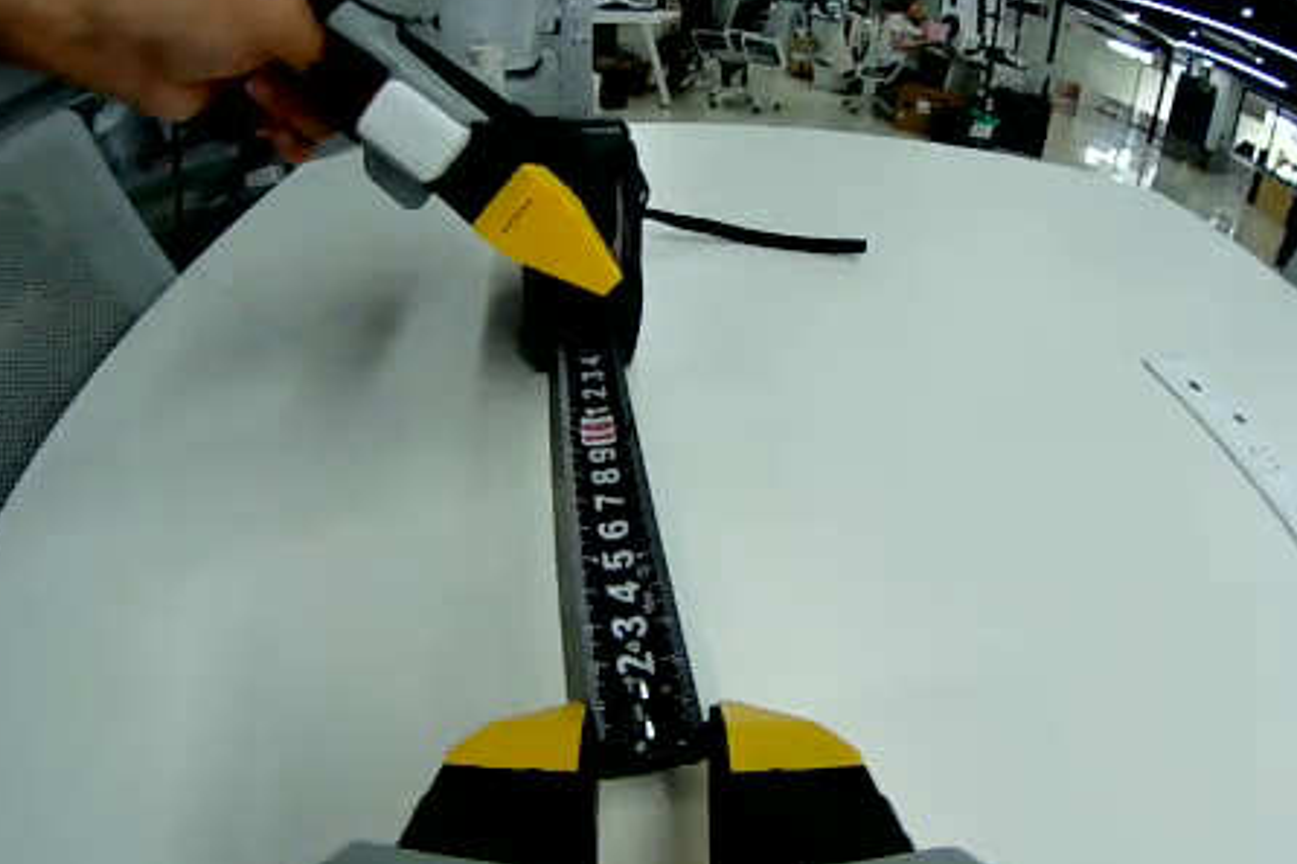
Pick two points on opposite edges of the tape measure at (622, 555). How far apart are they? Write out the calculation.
Actual size ≈ 2.4 cm
Endpoints: (563, 569), (660, 547)
Size in pixels = √((660 − 563)² + (569 − 547)²) = 99 px
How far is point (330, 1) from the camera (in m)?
0.144
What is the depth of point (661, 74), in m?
3.659
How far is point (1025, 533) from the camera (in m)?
0.177
